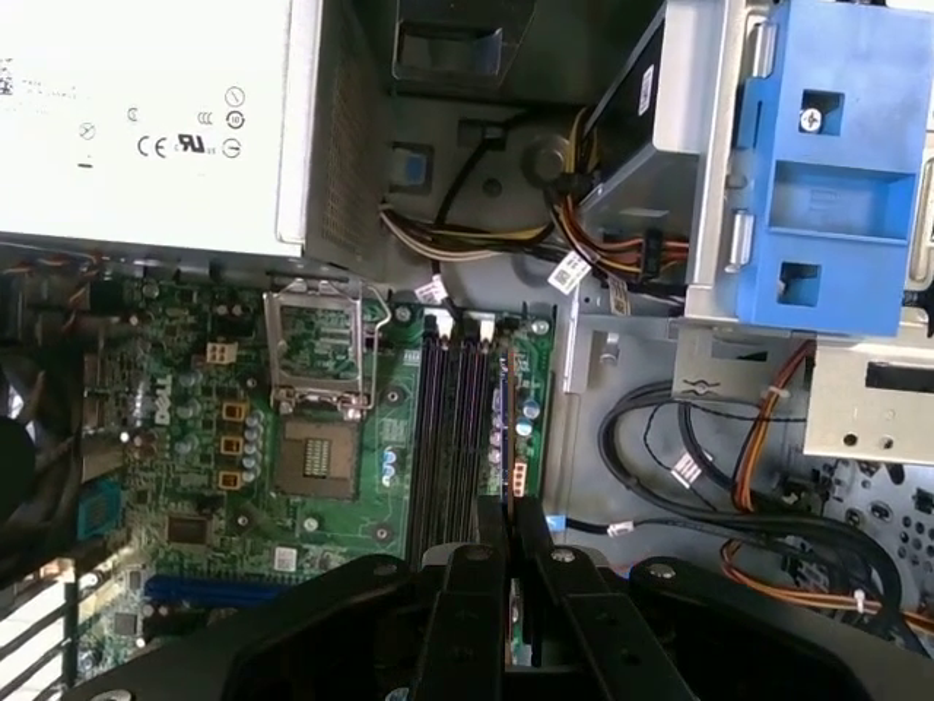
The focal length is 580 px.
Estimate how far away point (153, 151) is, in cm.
15.5
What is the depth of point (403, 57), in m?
0.16
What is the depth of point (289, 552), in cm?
31.1
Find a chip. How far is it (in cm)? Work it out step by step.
Location: (186, 529)
Opposite edges: (167, 530), (207, 530)
Size in the image = 207 - 167 = 40 px
Actual size ≈ 2.2 cm
Depth = focal length · actual size / size in the image = 580 · 2.2 / 40 = 31.9 cm
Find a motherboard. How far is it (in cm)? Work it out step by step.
Location: (307, 430)
Opposite edges: (98, 478), (537, 489)
Size in the image = √((537 - 98)² + (489 - 478)²) = 439 px
Actual size ≈ 23.3 cm
Depth = focal length · actual size / size in the image = 580 · 23.3 / 439 = 30.8 cm
